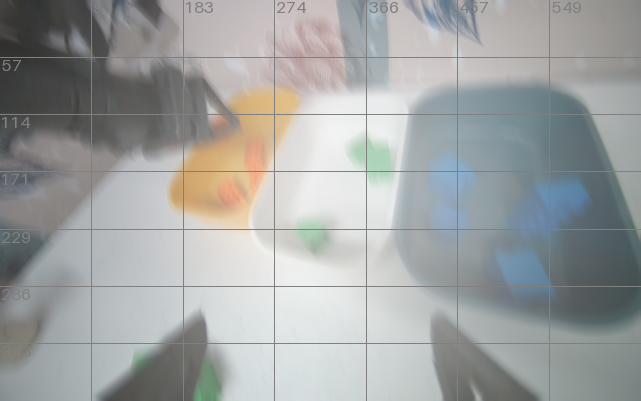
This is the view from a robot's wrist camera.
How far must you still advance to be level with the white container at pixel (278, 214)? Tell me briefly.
Around 20.3cm to go.

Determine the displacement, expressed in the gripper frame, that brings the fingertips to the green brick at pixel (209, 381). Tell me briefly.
About 11.4cm left, 18.1cm down and 6.8cm forward.

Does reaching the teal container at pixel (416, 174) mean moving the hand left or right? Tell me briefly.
Easy: right.

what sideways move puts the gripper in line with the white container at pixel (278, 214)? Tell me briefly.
5.4cm left, roughly.

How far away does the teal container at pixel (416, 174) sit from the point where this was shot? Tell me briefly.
Around 30.1cm.

